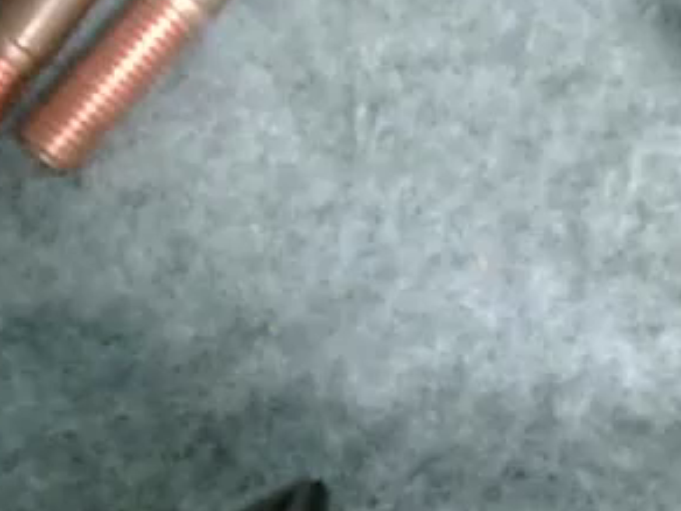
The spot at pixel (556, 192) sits 14.1 centimetres from the camera.
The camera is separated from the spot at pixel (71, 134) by 13.9 centimetres.
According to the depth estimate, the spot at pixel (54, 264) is 13.9 centimetres from the camera.
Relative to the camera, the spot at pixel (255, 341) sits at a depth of 13.7 centimetres.
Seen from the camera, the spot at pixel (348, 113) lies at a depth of 14.4 centimetres.
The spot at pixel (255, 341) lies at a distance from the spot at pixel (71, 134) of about 3.6 centimetres.
